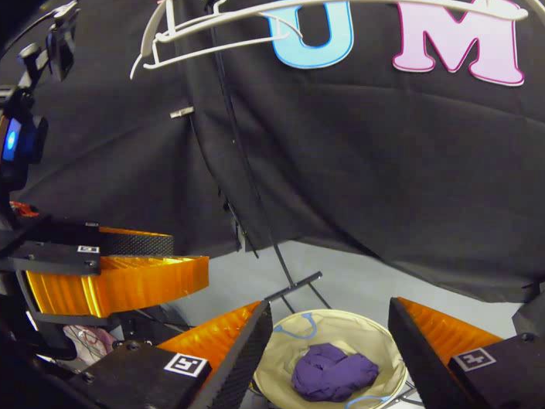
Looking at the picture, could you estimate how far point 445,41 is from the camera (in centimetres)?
32.8

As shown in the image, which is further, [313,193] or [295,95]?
[313,193]

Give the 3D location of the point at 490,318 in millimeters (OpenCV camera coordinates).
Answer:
(975, 649, 706)

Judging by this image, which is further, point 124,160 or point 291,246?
point 291,246

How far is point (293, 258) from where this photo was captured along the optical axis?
3.604ft

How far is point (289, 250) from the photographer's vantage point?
1129 mm

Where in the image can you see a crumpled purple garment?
(333, 373)

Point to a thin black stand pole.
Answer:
(247, 166)

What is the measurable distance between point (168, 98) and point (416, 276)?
1.320 meters

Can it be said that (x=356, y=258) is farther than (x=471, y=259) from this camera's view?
Yes

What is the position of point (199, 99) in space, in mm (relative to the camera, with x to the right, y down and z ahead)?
(-311, -462, 883)

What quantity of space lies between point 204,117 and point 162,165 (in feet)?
0.868

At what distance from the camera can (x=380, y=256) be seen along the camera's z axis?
3.045 feet

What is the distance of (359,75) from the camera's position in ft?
1.716

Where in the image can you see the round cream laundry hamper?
(362,332)

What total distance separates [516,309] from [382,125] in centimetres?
122.6

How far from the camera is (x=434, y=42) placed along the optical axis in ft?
1.141

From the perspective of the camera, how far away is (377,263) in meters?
1.012

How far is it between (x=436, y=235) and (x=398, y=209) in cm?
18.2

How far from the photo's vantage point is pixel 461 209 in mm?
582
